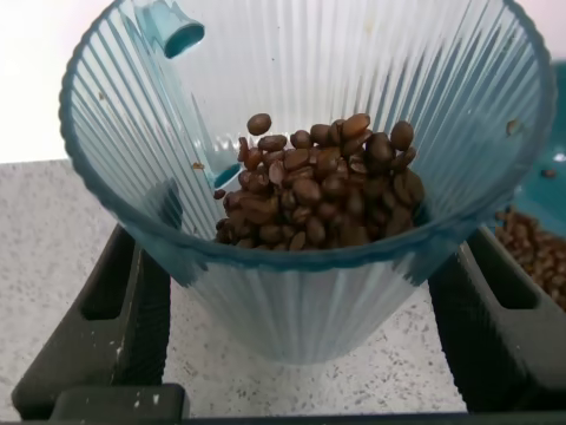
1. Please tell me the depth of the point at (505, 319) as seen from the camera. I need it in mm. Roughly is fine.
The depth is 77 millimeters.
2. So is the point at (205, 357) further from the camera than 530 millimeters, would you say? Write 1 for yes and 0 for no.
0
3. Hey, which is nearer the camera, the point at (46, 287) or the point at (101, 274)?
The point at (101, 274) is closest.
